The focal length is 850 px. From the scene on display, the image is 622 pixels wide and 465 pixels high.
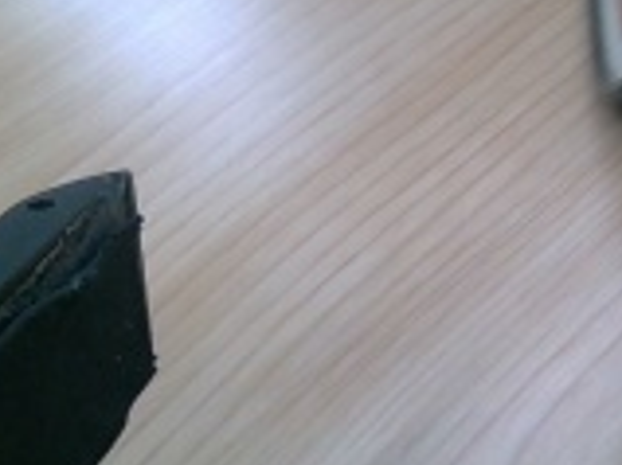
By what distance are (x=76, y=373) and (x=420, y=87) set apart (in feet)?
0.347

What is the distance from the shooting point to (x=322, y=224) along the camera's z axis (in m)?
0.157

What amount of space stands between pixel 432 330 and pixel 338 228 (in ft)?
0.094

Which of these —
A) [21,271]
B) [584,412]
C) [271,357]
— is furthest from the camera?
[271,357]

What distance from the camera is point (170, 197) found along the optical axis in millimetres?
172

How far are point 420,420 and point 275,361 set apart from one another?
2.7cm

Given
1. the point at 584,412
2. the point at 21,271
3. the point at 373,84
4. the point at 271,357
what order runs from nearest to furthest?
the point at 21,271 → the point at 584,412 → the point at 271,357 → the point at 373,84

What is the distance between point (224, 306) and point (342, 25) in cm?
7.4

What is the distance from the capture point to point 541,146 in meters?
0.154

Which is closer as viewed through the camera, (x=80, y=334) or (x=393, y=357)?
(x=80, y=334)

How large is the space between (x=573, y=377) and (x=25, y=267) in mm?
82

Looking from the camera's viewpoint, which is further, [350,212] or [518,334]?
[350,212]

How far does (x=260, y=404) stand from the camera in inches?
5.46

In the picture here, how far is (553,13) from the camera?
0.174 metres

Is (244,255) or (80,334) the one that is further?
(244,255)

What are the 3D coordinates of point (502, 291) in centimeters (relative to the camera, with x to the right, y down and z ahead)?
(3.2, 1.0, 13.8)

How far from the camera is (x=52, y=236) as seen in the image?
0.087 m

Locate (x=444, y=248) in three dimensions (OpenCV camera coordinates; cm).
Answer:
(2.4, 0.3, 14.7)

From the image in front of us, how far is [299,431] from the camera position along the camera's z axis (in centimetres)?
13.4

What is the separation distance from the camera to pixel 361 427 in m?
0.131

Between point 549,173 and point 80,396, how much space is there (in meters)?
0.094

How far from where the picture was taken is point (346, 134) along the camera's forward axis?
0.556 ft

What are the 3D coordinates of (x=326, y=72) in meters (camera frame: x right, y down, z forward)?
(0.004, -0.034, 0.182)
